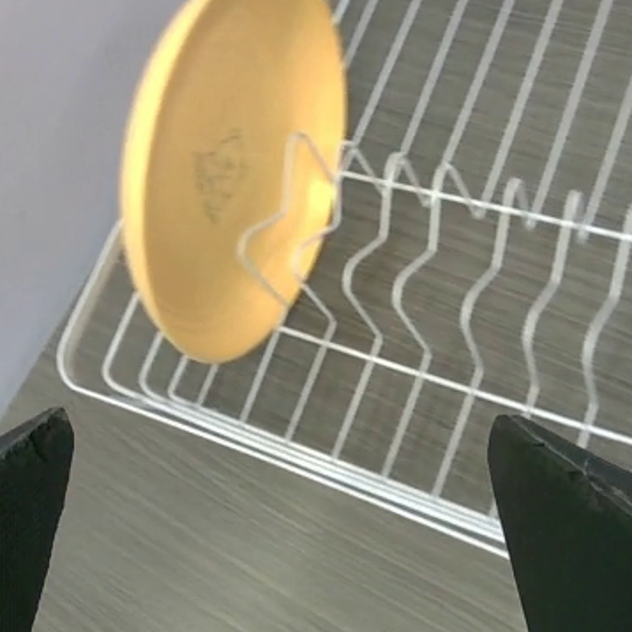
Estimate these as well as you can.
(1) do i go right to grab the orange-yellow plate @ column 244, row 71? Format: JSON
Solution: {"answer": false}
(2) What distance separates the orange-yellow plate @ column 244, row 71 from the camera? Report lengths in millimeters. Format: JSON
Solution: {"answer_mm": 341}
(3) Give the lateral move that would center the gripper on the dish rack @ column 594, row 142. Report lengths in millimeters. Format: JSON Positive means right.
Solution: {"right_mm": 184}
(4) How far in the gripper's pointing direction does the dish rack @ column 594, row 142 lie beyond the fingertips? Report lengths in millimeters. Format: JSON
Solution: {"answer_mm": 282}
